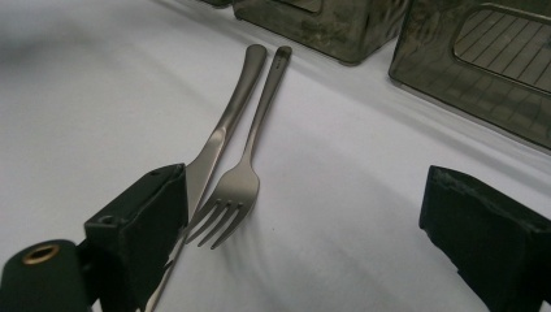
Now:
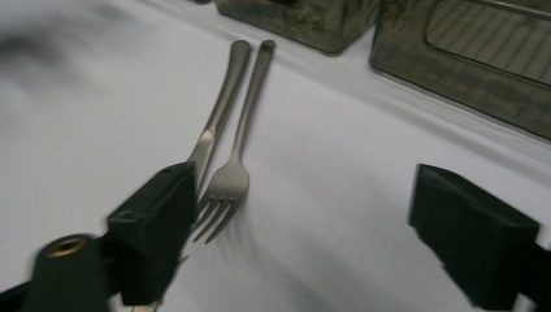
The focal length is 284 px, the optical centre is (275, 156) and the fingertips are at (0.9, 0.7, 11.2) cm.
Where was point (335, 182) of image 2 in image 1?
[351, 193]
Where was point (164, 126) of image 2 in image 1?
[172, 124]
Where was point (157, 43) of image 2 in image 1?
[172, 42]
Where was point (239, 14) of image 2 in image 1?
[257, 20]
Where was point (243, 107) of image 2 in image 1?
[256, 109]
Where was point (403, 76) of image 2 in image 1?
[424, 89]
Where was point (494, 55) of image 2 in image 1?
[523, 70]
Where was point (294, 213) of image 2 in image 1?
[306, 223]
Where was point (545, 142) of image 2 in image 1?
out of view
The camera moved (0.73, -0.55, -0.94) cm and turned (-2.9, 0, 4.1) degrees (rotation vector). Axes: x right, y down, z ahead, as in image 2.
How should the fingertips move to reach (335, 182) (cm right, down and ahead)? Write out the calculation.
In image 1: (351, 193)
Lens distortion: small
Without the rotation = (351, 193) rotated by (2.9, 0, -4.1) degrees = (353, 173)
Shift in x = 353 − 335 = 18 px
Pixels from centre = 353 − 275 = 78 px
Depth = (focal length × move right − pixels from centre × move ahead) / shift = (284 × 0.73 − 78 × (-0.94)) / 18 = (207.32 − (-73.32)) / 18 = 280.64 / 18 = 15.6 cm
Right of the camera = (x − centre x) × depth / focal length = (335 − 275) × 15.6 / 284 = 3.3 cm
Down from the camera = (y − centre y) × depth / focal length = (182 − 156) × 15.6 / 284 = 1.4 cm
From the fingertips = (right, down, depth) − fingertips = (3.3, 1.4, 15.6) − (0.9, 0.7, 11.2) = (2.4, 0.7, 4.4) cm
If I closed now, would that point be between the fingertips? no
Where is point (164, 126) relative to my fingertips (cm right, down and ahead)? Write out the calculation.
In image 1: (172, 124)
Lens distortion: small
Without the rotation = (172, 124) rotated by (2.9, 0, -4.1) degrees = (169, 117)
Shift in y = 117 − 126 = -9 px, too small to triangulate
Estimated depth ≈ 19.7 cm
Right of the camera = (x − centre x) × depth / focal length = (164 − 275) × 19.7 / 284 = -7.7 cm
Down from the camera = (y − centre y) × depth / focal length = (126 − 156) × 19.7 / 284 = -2.1 cm
From the fingertips = (right, down, depth) − fingertips = (-7.7, -2.1, 19.7) − (0.9, 0.7, 11.2) = (-8.6, -2.8, 8.5) cm
If I closed now, would that point be between the fingertips? no
